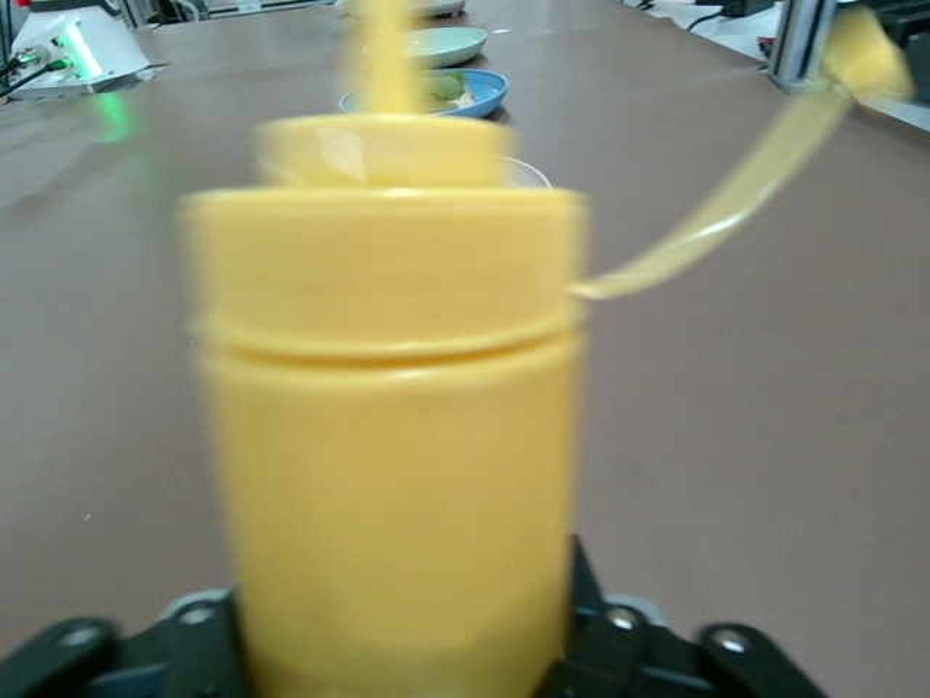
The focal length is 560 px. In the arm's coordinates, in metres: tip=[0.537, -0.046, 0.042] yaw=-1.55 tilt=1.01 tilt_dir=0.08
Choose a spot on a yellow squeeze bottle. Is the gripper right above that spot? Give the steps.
Yellow squeeze bottle: at (388, 319)
Going straight down, the gripper lands at: (431, 556)
Gap right in the image ≈ 0.008 m, ignoring height (the point only appears left of the landing spot because of the viewpoint)
Gap up in the image ≈ -0.014 m, ignoring height (the point only appears above the landing spot because of the viewpoint)
Image right, in the arm's axes = (cos(yaw), sin(yaw)) = (cos(-1.55), sin(-1.55)) = (0.021, -1.000)
Image up, in the arm's axes = (-sin(yaw), cos(yaw)) = (1.000, 0.021)
Move = gap right × image right + gap up × image up = 0.008 × (0.021, -1.000) + (-0.014) × (1.000, 0.021) = (-0.014, -0.008) m
Goal = tip + move = (0.537, -0.046) + (-0.014, -0.008) = (0.523, -0.054) m
Distance to move = √((-0.014)² + (-0.008)²) = 0.016 m
Lined up (within 0.02 m)? 0.016 < 0.02, so yes
